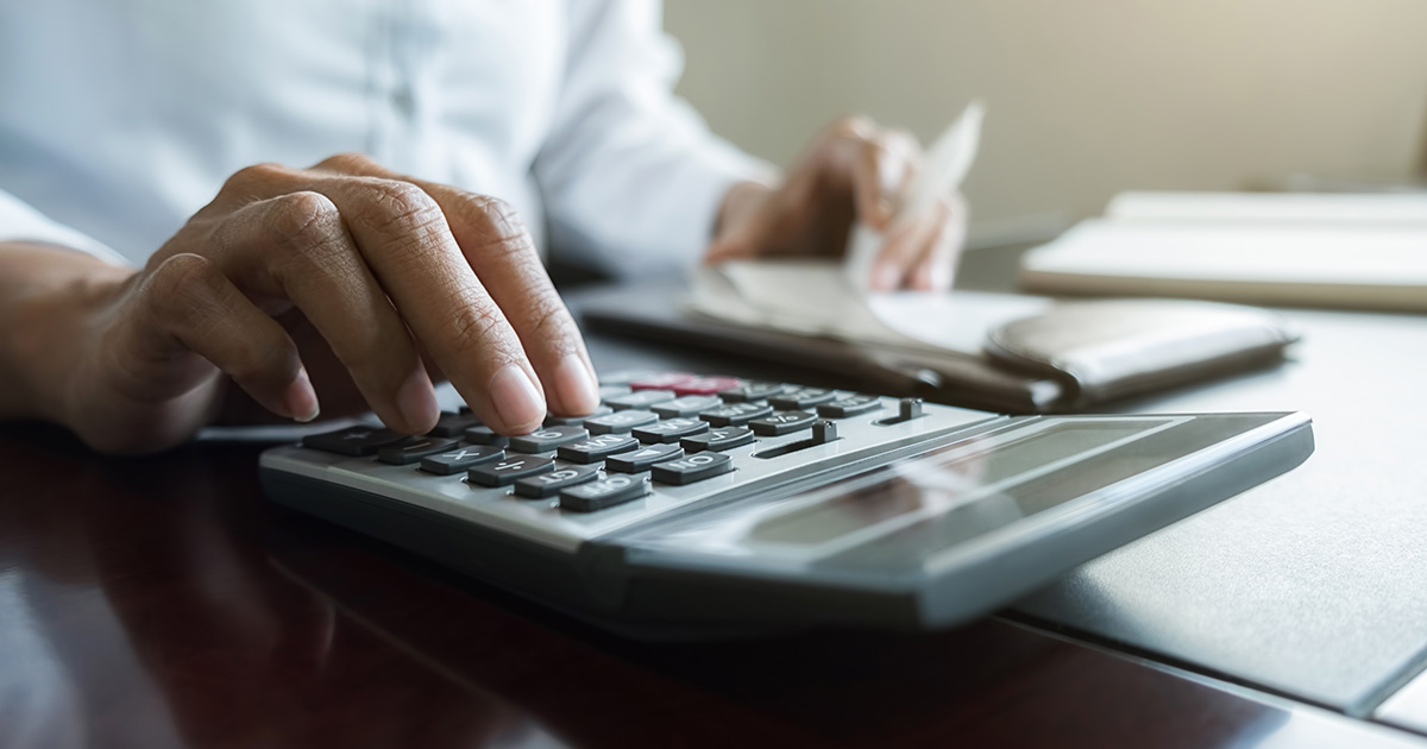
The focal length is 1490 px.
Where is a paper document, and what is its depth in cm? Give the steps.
Pixel: (849, 308)
Edges: (692, 288), (1047, 306)
Size in the image = √((1047 - 692)² + (306 - 288)²) = 355 px
True size ≈ 10.6 cm
Depth = focal length · true size / size in the image = 1490 · 10.6 / 355 = 44.5 cm
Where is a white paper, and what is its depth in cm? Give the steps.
Pixel: (921, 190)
Edges: (848, 281), (985, 108)
Size in the image = √((985 - 848)² + (281 - 108)²) = 221 px
True size ≈ 7.5 cm
Depth = focal length · true size / size in the image = 1490 · 7.5 / 221 = 50.6 cm
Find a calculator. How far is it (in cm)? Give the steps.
Pixel: (775, 501)
Edges: (269, 493), (1311, 451)
Size in the image = √((1311 - 269)² + (493 - 451)²) = 1043 px
True size ≈ 16.4 cm
Depth = focal length · true size / size in the image = 1490 · 16.4 / 1043 = 23.4 cm
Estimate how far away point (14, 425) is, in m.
0.36
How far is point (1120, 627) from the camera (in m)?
0.23
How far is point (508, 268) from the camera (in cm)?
30.5
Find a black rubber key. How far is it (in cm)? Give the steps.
Pixel: (354, 440)
Edges: (302, 442), (413, 438)
Size in the image = √((413 - 302)² + (442 - 438)²) = 111 px
True size ≈ 2.1 cm
Depth = focal length · true size / size in the image = 1490 · 2.1 / 111 = 28.2 cm
